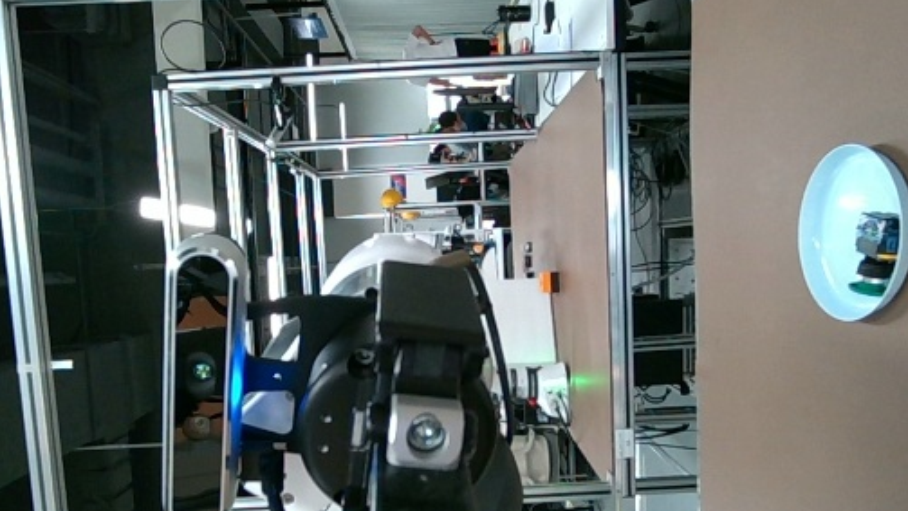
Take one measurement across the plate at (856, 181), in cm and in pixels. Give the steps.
Real size: about 18.1 cm
Edge pixels: (857, 145), (857, 320)
Size in the image = 320 - 145 = 175 px
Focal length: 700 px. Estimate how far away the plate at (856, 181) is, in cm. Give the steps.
Depth = focal length * real size / size in the image = 700 * 18.1 / 175 = 72.4 cm
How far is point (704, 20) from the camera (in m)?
1.136
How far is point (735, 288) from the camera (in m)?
1.063
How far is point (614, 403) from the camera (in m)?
1.892
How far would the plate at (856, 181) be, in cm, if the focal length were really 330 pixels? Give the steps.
Depth = focal length * real size / size in the image = 330 * 18.1 / 175 = 34.1 cm
